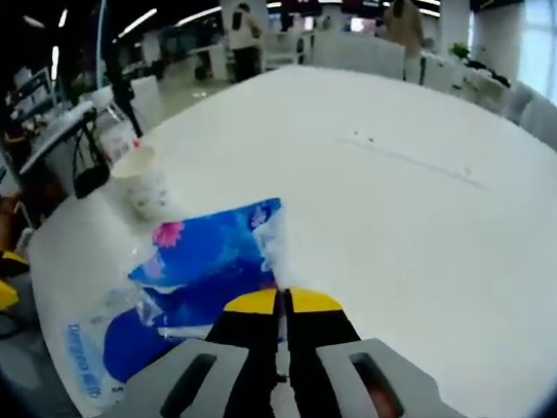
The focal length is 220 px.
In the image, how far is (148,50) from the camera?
9.814 feet

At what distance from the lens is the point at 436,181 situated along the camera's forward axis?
262mm

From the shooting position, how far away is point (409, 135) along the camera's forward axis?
353mm

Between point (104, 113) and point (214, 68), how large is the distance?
3.955m

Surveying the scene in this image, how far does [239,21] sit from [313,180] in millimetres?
3353

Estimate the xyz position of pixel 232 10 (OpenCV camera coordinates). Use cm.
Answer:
(-72.6, -306.9, 228.1)

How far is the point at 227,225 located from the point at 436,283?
0.676 ft

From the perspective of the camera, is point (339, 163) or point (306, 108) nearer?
point (339, 163)

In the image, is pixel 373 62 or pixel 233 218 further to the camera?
pixel 373 62

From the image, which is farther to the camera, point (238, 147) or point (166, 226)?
point (238, 147)

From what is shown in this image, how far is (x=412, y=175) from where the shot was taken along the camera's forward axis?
0.906ft

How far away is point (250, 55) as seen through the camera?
261.8cm

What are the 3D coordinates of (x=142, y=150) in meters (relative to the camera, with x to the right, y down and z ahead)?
(-0.181, -0.074, 0.240)

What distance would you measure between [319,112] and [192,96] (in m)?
3.361

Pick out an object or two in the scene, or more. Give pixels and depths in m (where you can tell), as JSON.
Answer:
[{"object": "flat bag", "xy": [102, 345]}, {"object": "cup", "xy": [143, 181], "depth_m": 0.209}, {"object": "tissue pack", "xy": [209, 259], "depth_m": 0.144}]

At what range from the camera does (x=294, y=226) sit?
9.34 inches

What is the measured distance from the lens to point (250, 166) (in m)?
0.319

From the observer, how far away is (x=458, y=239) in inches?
7.60
